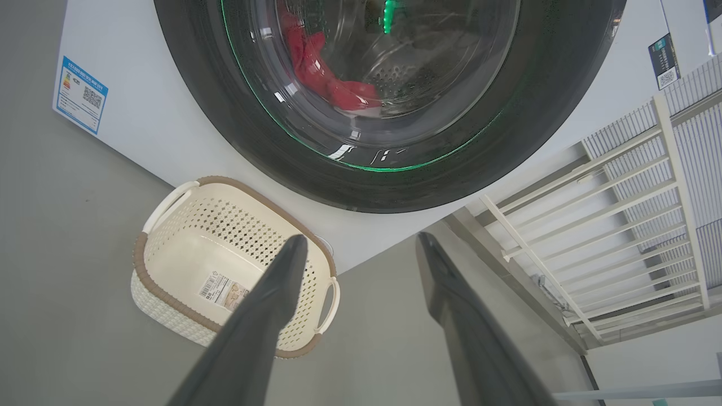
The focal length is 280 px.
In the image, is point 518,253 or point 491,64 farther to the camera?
point 518,253

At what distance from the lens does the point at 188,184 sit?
1.266ft

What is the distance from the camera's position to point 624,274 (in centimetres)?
171.2

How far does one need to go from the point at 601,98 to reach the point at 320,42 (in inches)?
15.04

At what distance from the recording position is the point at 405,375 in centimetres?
68.5

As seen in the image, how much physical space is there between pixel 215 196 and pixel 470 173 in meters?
0.41

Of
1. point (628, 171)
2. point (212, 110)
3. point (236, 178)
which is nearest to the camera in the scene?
point (212, 110)

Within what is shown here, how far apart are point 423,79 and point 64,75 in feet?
1.72

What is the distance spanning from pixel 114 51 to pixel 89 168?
20.3 centimetres

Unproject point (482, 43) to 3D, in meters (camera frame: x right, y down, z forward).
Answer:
(0.149, -0.190, 0.329)

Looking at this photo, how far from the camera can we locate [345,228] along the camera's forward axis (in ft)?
1.71

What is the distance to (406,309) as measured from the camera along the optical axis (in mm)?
831

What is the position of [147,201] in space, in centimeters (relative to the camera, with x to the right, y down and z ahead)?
(-37.2, 0.7, 46.7)

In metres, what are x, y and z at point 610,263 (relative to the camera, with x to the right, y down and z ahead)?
(1.561, 0.408, 1.655)

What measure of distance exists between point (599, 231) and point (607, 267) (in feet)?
1.18

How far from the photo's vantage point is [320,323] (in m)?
0.45

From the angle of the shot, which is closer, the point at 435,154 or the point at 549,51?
the point at 549,51

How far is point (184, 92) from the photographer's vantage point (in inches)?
14.69

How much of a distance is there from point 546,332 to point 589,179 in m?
1.05

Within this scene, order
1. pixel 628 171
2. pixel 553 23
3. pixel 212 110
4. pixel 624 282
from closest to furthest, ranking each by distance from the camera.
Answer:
pixel 553 23, pixel 212 110, pixel 628 171, pixel 624 282

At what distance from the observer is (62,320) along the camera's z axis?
317mm

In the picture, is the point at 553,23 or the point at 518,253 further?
the point at 518,253

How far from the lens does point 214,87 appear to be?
0.33 meters
